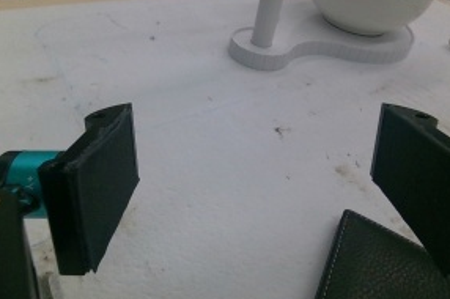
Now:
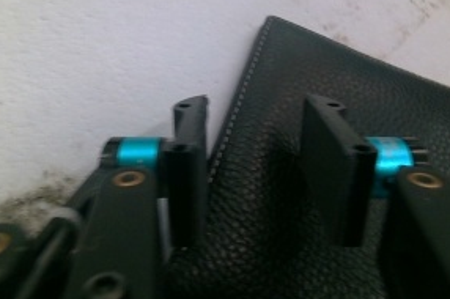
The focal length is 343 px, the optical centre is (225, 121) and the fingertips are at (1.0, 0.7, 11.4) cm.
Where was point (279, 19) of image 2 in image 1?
[353, 213]
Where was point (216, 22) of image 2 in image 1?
[306, 214]
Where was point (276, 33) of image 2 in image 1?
[352, 225]
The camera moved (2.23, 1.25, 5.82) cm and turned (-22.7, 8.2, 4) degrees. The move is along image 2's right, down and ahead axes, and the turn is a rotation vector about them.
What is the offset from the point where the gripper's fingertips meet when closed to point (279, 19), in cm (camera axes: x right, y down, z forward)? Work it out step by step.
Match in image 1: (353, 213)
Lens distortion: small
Without the rotation = (353, 213) rotated by (22.7, -8.2, -4) degrees = (298, 67)
Parallax in y = 67 − 19 = 48 px
Pixels from centre = 67 − 121 = -54 px
Depth = (focal length × move down − pixels from centre × move ahead) ÷ parallax = (343 × 1.25 − (-54) × 5.82) ÷ 48 = (428.75 − (-314.28)) ÷ 48 = 743.03 ÷ 48 = 15.5 cm
Right of the camera = (x − centre x) × depth ÷ focal length = (279 − 225) × 15.5 ÷ 343 = 2.4 cm
Down from the camera = (y − centre y) × depth ÷ focal length = (19 − 121) × 15.5 ÷ 343 = -4.6 cm
Offset = (right, down, depth) − fingertips = (2.4, -4.6, 15.5) − (1.0, 0.7, 11.4) = (1.4, -5.3, 4.1) cm
Would the fingertips close on that exact spot? no
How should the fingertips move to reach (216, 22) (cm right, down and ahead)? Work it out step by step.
Match in image 1: (306, 214)
Lens distortion: small
Without the rotation = (306, 214) rotated by (22.7, -8.2, -4) degrees = (255, 71)
Parallax in y = 71 − 22 = 49 px
Pixels from centre = 71 − 121 = -50 px
Depth = (focal length × move down − pixels from centre × move ahead) ÷ parallax = (343 × 1.25 − (-50) × 5.82) ÷ 49 = (428.75 − (-291)) ÷ 49 = 719.75 ÷ 49 = 14.7 cm
Right of the camera = (x − centre x) × depth ÷ focal length = (216 − 225) × 14.7 ÷ 343 = -0.4 cm
Down from the camera = (y − centre y) × depth ÷ focal length = (22 − 121) × 14.7 ÷ 343 = -4.2 cm
Offset = (right, down, depth) − fingertips = (-0.4, -4.2, 14.7) − (1.0, 0.7, 11.4) = (-1.4, -4.9, 3.3) cm
Would the fingertips close on that exact spot? no
